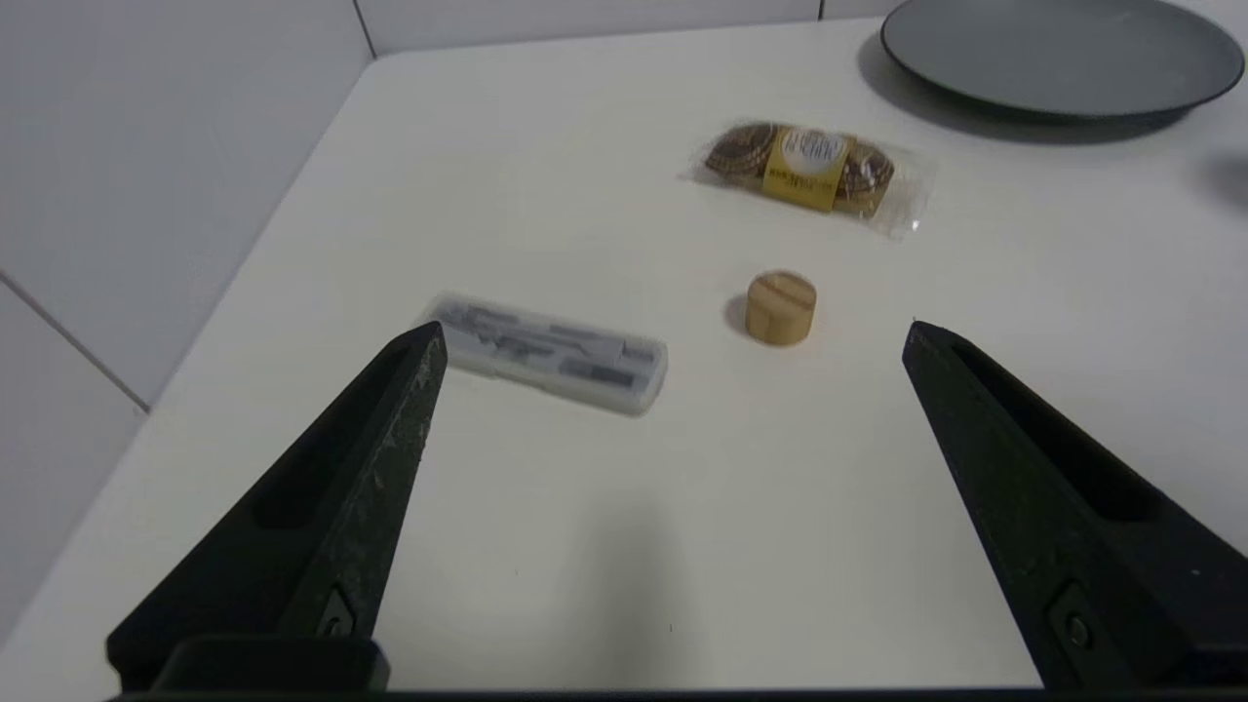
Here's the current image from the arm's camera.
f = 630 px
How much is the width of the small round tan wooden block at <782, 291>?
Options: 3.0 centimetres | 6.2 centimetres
3.0 centimetres
